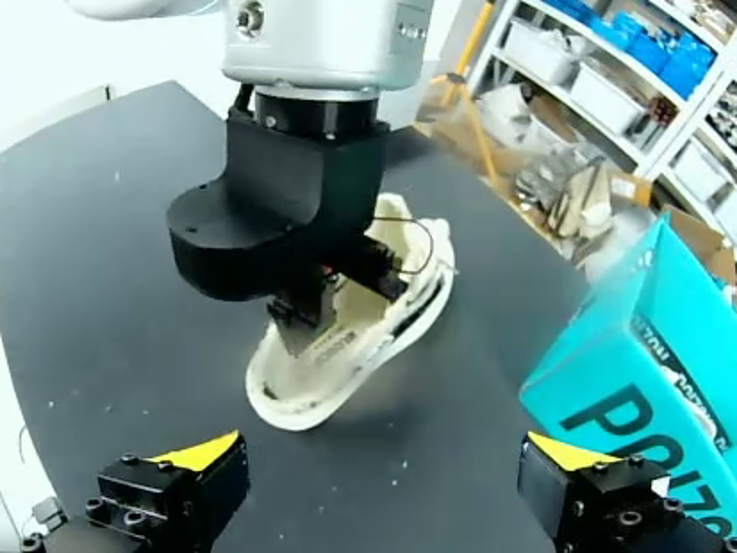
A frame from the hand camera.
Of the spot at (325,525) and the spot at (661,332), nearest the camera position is the spot at (325,525).
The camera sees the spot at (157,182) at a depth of 41.7 cm.
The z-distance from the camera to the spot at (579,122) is 209.6 cm.
